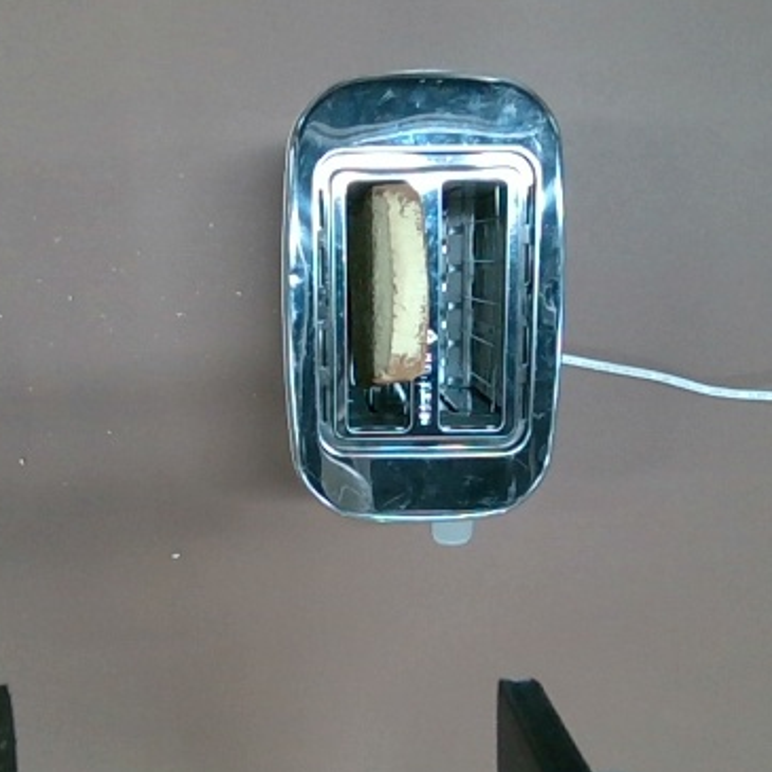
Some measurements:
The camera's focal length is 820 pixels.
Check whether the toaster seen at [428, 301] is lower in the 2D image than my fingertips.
no
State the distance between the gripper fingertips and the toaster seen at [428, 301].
roughly 312 mm
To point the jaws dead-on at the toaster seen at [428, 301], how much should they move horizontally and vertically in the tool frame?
77 mm right, 79 mm up
